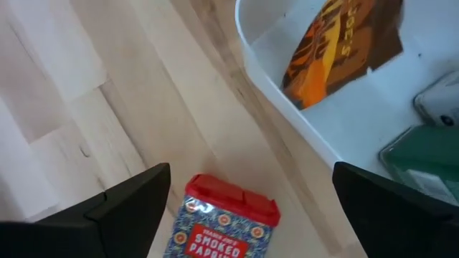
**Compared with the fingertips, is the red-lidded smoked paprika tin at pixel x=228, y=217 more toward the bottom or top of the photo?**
bottom

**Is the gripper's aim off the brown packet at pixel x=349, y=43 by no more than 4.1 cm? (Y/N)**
N

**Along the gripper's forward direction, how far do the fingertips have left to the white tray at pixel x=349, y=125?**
8.4 cm

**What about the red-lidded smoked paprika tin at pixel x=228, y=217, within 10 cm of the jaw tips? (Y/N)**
Y

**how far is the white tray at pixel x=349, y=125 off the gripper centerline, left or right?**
right: 8.6 cm

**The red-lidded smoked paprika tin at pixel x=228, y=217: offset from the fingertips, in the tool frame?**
left: 1.2 cm; down: 4.6 cm; forward: 2.3 cm

